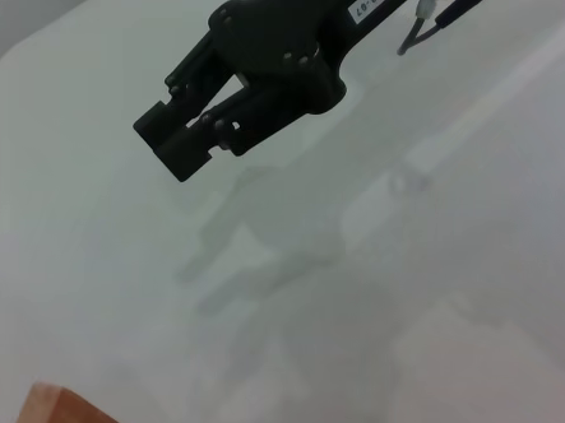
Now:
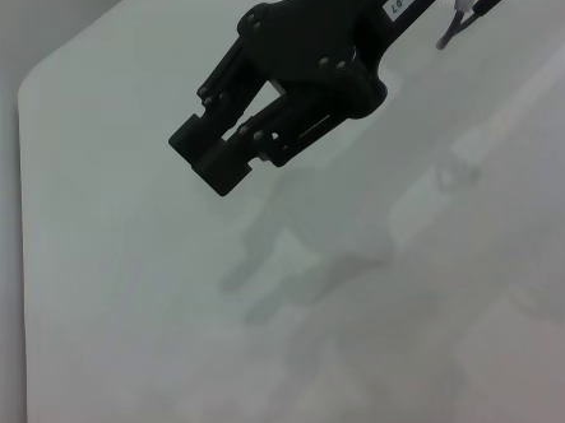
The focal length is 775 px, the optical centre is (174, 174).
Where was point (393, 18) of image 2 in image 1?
[357, 21]
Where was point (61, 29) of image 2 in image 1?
[39, 19]
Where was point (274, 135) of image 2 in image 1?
[235, 125]
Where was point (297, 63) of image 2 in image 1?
[262, 56]
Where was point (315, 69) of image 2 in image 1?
[279, 63]
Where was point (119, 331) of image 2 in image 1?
[71, 316]
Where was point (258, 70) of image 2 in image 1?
[225, 62]
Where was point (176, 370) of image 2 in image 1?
[125, 356]
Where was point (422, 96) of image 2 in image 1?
[383, 104]
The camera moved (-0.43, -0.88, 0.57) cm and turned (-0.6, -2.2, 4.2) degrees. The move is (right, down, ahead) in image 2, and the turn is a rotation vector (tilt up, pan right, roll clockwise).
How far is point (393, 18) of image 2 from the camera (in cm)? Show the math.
Match in image 1: (357, 21)
Lens distortion: small
Without the rotation = (357, 21) rotated by (0.6, 2.2, -4.2) degrees = (377, -3)
Disparity in y = -3 - 18 = -21 px
Pixels from centre = -3 - 174 = -177 px
Depth = (focal length * move down - pixels from centre * move ahead) / disparity = (775 * (-0.88) - (-177) * 0.57) / (-21) = (-682 - (-100.89)) / (-21) = -581.11 / (-21) = 27.7 cm
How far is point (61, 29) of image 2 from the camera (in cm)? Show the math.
Match in image 1: (39, 19)
Lens distortion: small
Without the rotation = (39, 19) rotated by (0.6, 2.2, -4.2) degrees = (58, 21)
Disparity in y = 21 - 29 = -8 px, too small to triangulate
Depth by eye ≈ 79.3 cm
